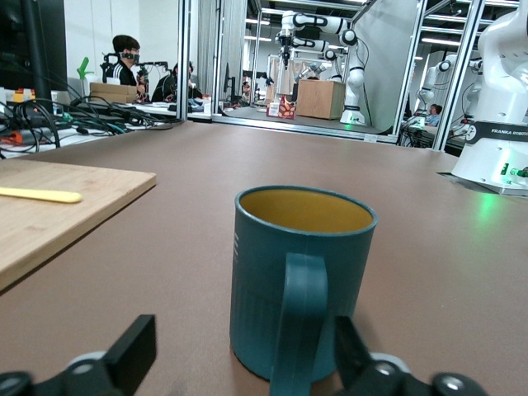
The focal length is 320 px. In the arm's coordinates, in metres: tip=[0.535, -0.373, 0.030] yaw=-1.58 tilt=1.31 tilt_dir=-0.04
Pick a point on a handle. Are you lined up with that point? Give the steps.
Handle: pixel (298, 322)
Spot straight below the gripper: (241, 383)
Offset right in the image ≈ 0.022 m
Offset up in the image ≈ -0.025 m, ignoring height (the point only appears above the landing spot because of the viewpoint)
Image right, in the arm's axes = (cos(yaw), sin(yaw)) = (cos(-1.58), sin(-1.58)) = (-0.009, -1.000)
Image up, in the arm's axes = (-sin(yaw), cos(yaw)) = (1.000, -0.009)
Move = offset right × image right + offset up × image up = 0.022 × (-0.009, -1.000) + (-0.025) × (1.000, -0.009) = (-0.025, -0.022) m
Goal = tip + move = (0.535, -0.373) + (-0.025, -0.022) = (0.510, -0.395) m
Length of the move = √((-0.025)² + (-0.022)²) = 0.033 m
Lined up (within 0.02 m)? 0.033 ≥ 0.02, so no
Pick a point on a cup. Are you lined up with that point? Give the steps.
Cup: pixel (302, 272)
Spot straight below the gripper: (241, 383)
Offset right in the image ≈ 0.023 m
Offset up in the image ≈ -0.015 m, ignoring height (the point only appears above the landing spot because of the viewpoint)
Image right, in the arm's axes = (cos(yaw), sin(yaw)) = (cos(-1.58), sin(-1.58)) = (-0.009, -1.000)
Image up, in the arm's axes = (-sin(yaw), cos(yaw)) = (1.000, -0.009)
Move = offset right × image right + offset up × image up = 0.023 × (-0.009, -1.000) + (-0.015) × (1.000, -0.009) = (-0.015, -0.023) m
Goal = tip + move = (0.535, -0.373) + (-0.015, -0.023) = (0.520, -0.396) m
Length of the move = √((-0.015)² + (-0.023)²) = 0.027 m
Lined up (within 0.02 m)? 0.027 ≥ 0.02, so no
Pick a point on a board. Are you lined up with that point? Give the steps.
Board: pixel (49, 214)
Spot straight below the gripper: (241, 383)
Offset right in the image ≈ -0.208 m
Offset up in the image ≈ 0.164 m
Image right, in the arm's axes = (cos(yaw), sin(yaw)) = (cos(-1.58), sin(-1.58)) = (-0.009, -1.000)
Image up, in the arm's axes = (-sin(yaw), cos(yaw)) = (1.000, -0.009)
Move = offset right × image right + offset up × image up = -0.208 × (-0.009, -1.000) + 0.164 × (1.000, -0.009) = (0.166, 0.207) m
Goal = tip + move = (0.535, -0.373) + (0.166, 0.207) = (0.701, -0.166) m
Length of the move = √(0.166² + 0.207²) = 0.265 m
Lined up (within 0.02 m)? 0.265 ≥ 0.02, so no
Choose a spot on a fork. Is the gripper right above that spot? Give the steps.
Fork: pixel (37, 194)
Spot straight below the gripper: (241, 383)
Offset right in the image ≈ -0.246 m
Offset up in the image ≈ 0.206 m
Image right, in the arm's axes = (cos(yaw), sin(yaw)) = (cos(-1.58), sin(-1.58)) = (-0.009, -1.000)
Image up, in the arm's axes = (-sin(yaw), cos(yaw)) = (1.000, -0.009)
Move = offset right × image right + offset up × image up = -0.246 × (-0.009, -1.000) + 0.206 × (1.000, -0.009) = (0.208, 0.244) m
Goal = tip + move = (0.535, -0.373) + (0.208, 0.244) = (0.743, -0.129) m
Length of the move = √(0.208² + 0.244²) = 0.321 m
Lined up (within 0.02 m)? 0.321 ≥ 0.02, so no
